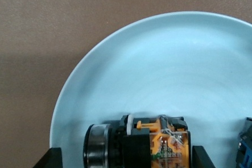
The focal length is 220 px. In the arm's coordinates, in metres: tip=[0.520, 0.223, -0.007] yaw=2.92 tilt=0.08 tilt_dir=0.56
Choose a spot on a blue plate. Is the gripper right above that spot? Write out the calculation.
Blue plate: pixel (197, 65)
Going straight down, the gripper lands at: (128, 151)
Gap right in the image ≈ 0.050 m
Gap up in the image ≈ 0.064 m
Image right, in the arm's axes = (cos(yaw), sin(yaw)) = (cos(2.92), sin(2.92)) = (-0.976, 0.220)
Image up, in the arm's axes = (-sin(yaw), cos(yaw)) = (-0.220, -0.976)
Move = gap right * image right + gap up * image up = 0.050 * (-0.976, 0.220) + 0.064 * (-0.220, -0.976) = (-0.063, -0.051) m
New position = tip + move = (0.520, 0.223) + (-0.063, -0.051) = (0.457, 0.172) m
Length of the move = sqrt((-0.063)^2 + (-0.051)^2) = 0.081 m
Lined up (within 0.02 m)? 0.081 >= 0.02, so no
